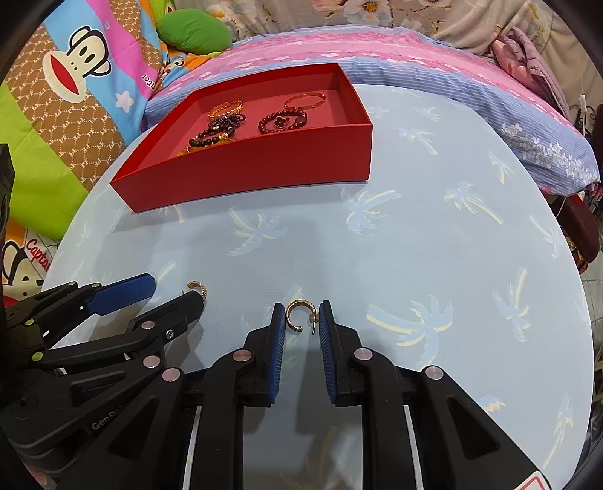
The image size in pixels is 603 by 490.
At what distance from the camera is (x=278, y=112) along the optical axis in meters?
0.26

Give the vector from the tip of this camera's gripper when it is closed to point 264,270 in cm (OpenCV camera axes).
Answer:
(-2.6, -2.6, 1.8)

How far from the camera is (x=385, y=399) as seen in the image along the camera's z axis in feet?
0.18

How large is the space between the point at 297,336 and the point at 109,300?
5.02 inches

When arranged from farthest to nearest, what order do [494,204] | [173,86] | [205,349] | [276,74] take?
[173,86] → [276,74] → [494,204] → [205,349]

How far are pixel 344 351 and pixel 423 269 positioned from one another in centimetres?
8.1

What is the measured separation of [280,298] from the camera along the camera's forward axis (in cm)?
13.5

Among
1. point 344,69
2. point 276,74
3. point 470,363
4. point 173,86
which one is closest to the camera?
point 470,363

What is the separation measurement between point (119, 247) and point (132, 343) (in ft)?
0.55

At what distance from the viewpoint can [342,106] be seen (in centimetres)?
25.6

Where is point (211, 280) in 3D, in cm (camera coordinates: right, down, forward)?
(-6.1, 1.8, 14.8)

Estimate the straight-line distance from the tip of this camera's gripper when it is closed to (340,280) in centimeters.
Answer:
3.0

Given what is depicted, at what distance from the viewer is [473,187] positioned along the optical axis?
15.9cm

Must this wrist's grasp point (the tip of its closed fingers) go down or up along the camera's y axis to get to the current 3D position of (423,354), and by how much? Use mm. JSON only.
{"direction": "down", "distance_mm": 18}

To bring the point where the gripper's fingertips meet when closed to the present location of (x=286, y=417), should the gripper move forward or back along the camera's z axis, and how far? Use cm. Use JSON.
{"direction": "back", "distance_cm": 3.0}

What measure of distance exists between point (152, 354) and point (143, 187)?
0.16 m

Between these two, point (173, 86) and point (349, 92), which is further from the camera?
point (173, 86)

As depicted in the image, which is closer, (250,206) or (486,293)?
(486,293)

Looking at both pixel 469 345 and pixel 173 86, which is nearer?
pixel 469 345

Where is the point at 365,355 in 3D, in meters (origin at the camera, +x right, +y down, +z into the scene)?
(0.023, 0.037, 0.076)

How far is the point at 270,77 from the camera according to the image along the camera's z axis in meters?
0.28

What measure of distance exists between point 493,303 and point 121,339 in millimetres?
201

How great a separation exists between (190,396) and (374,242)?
131 mm

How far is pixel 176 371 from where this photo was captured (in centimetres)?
6.4

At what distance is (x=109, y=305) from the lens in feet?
0.37

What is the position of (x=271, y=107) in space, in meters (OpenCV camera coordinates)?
(-0.045, -0.207, 0.283)

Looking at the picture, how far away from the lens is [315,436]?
91 millimetres
